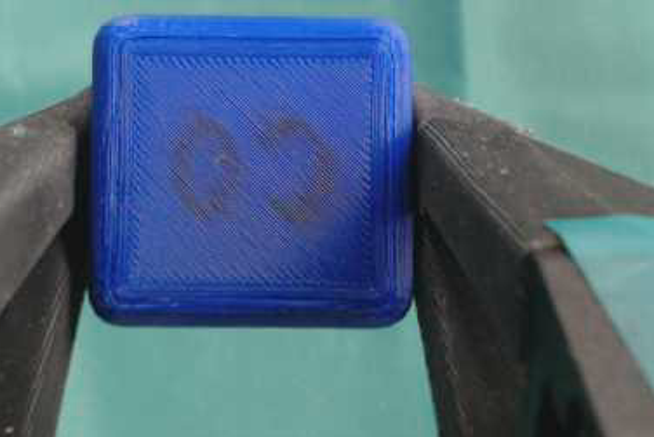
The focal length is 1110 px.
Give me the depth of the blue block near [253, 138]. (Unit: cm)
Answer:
Somewhere near 14.6 centimetres.
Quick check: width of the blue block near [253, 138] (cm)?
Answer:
4.1 centimetres, roughly.
